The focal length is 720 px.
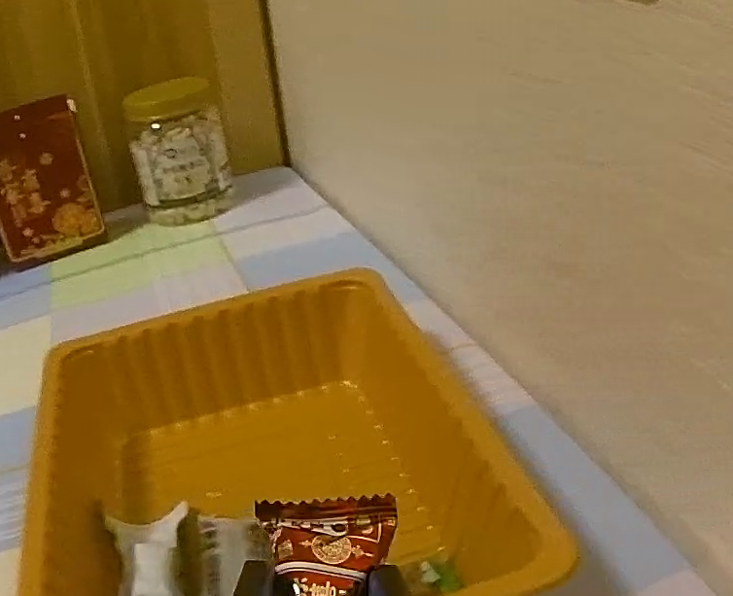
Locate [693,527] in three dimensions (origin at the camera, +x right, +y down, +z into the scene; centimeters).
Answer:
(15.7, 10.3, 31.0)

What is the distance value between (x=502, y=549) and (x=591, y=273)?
5.74 inches

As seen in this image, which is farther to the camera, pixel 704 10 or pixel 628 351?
pixel 628 351

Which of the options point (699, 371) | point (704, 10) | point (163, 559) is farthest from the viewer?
point (163, 559)

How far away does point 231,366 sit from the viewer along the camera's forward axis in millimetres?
449

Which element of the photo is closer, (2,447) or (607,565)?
(607,565)

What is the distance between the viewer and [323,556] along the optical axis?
138mm

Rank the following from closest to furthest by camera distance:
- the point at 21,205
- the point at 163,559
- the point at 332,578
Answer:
1. the point at 332,578
2. the point at 163,559
3. the point at 21,205

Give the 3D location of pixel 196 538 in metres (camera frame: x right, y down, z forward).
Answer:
(-0.082, 0.116, 0.335)

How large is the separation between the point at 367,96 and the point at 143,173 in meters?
0.270

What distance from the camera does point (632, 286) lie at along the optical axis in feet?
1.070

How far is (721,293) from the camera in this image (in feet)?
0.885

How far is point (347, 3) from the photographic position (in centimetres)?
56.2

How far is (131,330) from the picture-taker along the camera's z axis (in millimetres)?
430

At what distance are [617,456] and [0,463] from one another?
0.384 metres

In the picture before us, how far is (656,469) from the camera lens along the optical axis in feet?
1.093

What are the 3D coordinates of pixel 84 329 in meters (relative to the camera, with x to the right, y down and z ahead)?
(-0.236, 0.022, 0.580)

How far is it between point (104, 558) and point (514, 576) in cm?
20.0

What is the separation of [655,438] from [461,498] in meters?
0.100

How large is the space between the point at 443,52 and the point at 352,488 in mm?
269

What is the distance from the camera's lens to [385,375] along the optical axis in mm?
417

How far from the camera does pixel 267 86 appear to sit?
0.819 metres
